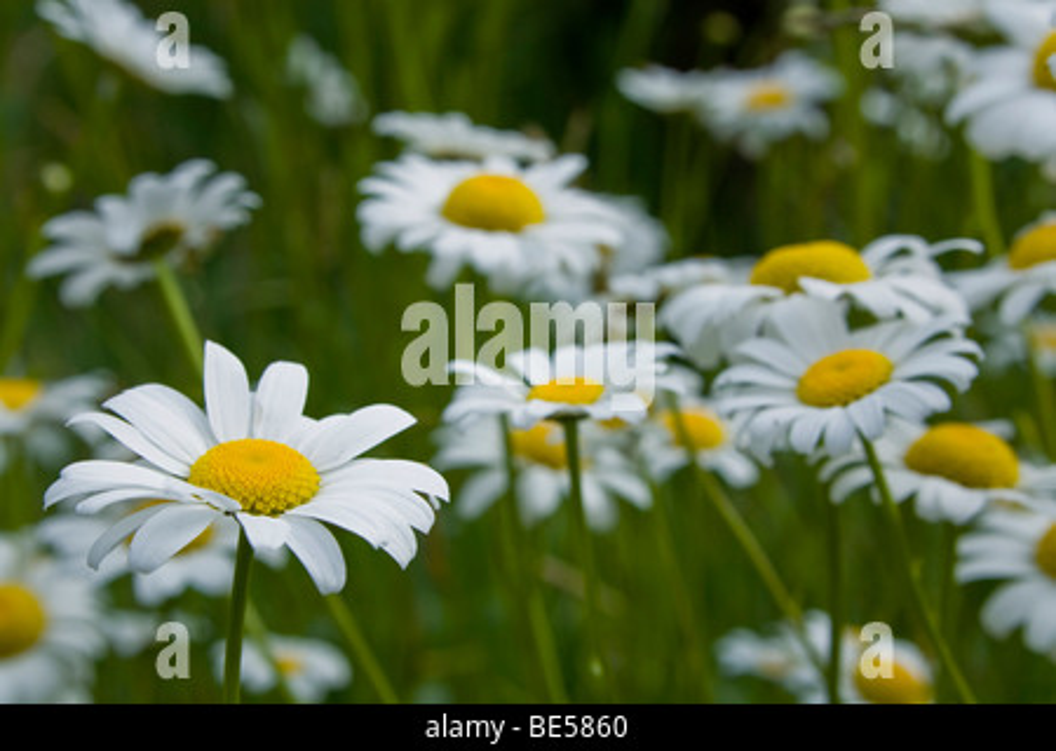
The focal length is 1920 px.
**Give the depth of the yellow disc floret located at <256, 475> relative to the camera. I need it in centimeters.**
24.9 centimeters

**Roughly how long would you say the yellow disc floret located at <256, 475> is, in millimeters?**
16 millimeters

